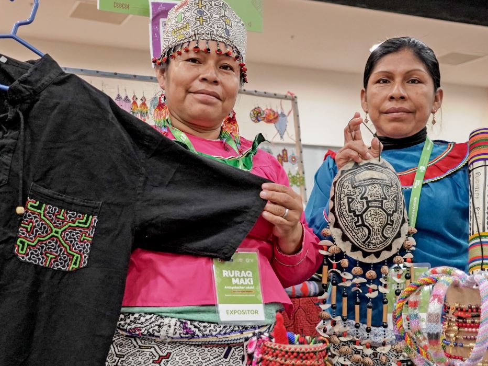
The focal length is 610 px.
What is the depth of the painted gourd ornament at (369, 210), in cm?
163.6
